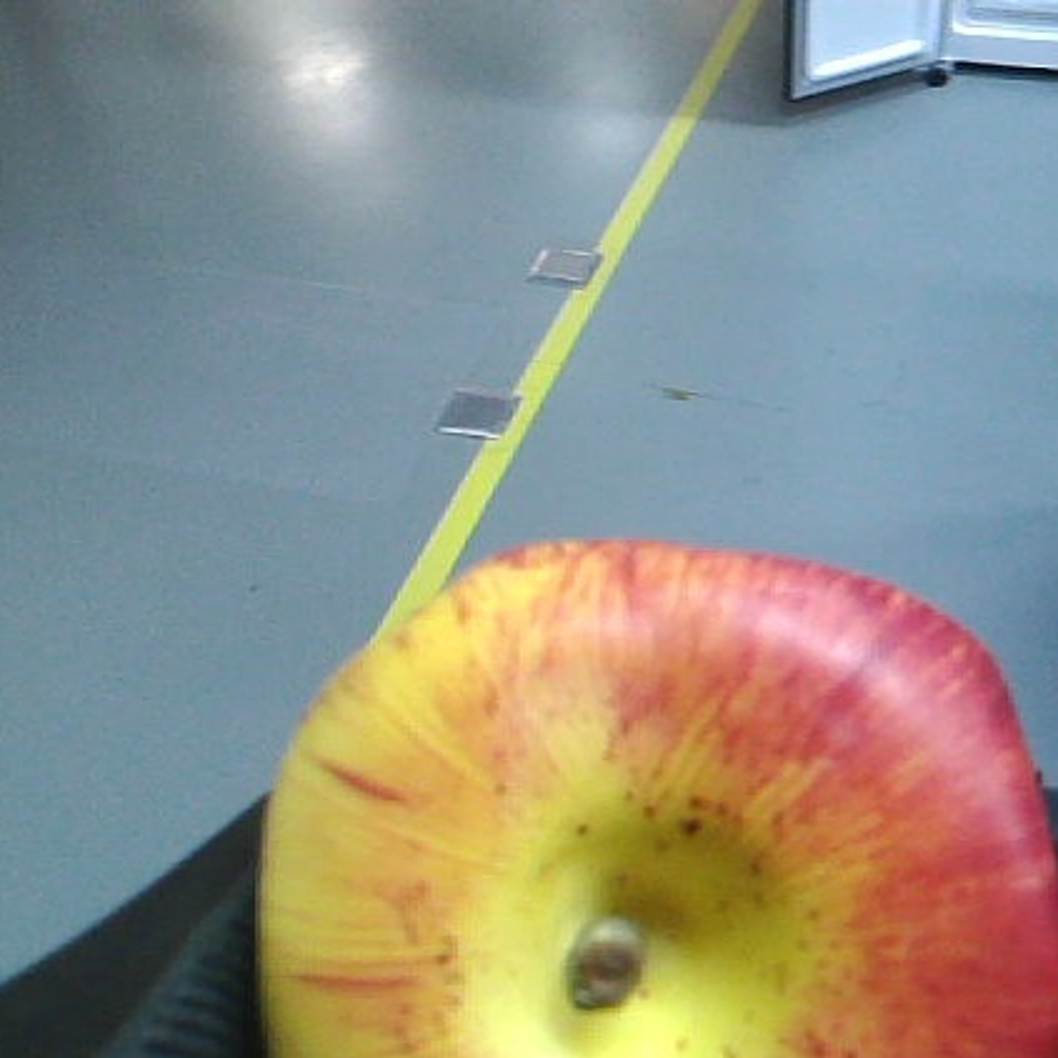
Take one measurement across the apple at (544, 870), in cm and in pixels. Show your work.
True span ≈ 6.3 cm
Opposite edges: (263, 870), (1056, 870)
Apparent span = 1056 - 263 = 793 px
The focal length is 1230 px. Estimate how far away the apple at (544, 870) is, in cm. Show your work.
Distance from the camera = focal length * true span / apparent span = 1230 * 6.3 / 793 = 9.8 cm
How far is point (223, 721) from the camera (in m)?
1.602
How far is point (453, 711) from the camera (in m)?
0.099
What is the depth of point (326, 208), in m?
2.483
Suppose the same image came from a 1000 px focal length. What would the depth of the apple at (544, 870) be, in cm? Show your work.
Distance from the camera = focal length * true span / apparent span = 1000 * 6.3 / 793 = 7.9 cm
